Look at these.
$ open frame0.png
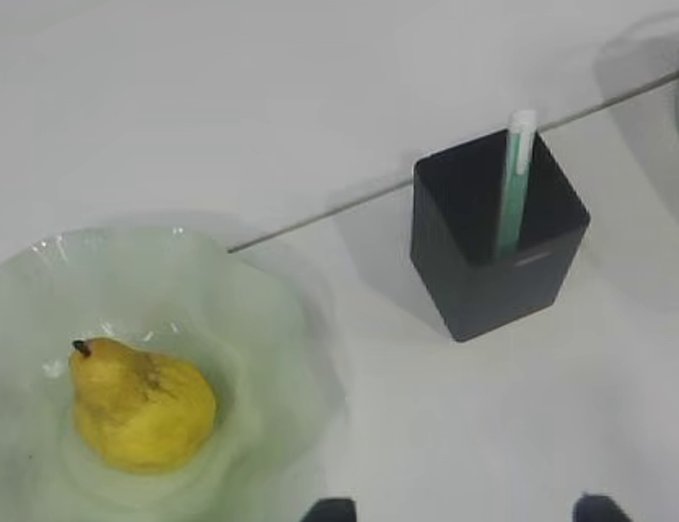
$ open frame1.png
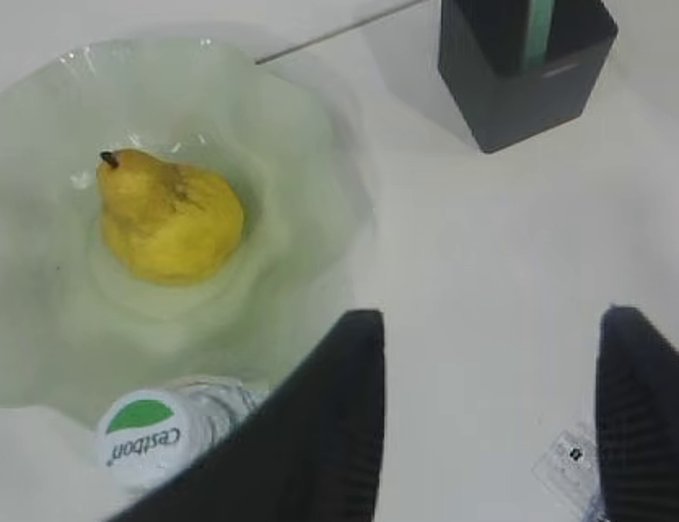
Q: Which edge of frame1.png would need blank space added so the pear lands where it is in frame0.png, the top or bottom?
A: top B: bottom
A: A
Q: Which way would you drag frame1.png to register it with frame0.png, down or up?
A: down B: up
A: A
